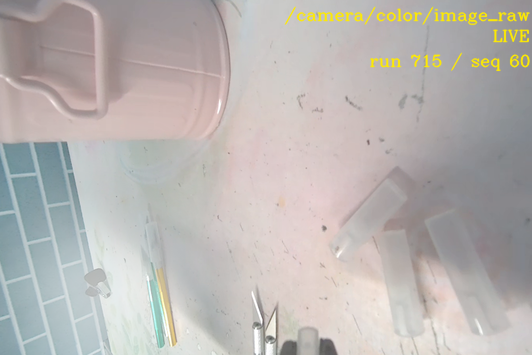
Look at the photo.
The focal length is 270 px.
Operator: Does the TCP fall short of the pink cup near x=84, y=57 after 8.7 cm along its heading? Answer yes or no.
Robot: no
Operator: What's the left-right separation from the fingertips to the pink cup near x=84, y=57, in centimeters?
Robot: Approximately 9.3 cm left.
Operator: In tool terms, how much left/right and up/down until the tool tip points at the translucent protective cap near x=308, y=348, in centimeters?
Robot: Move the gripper 0.1 cm right and 0.9 cm up.
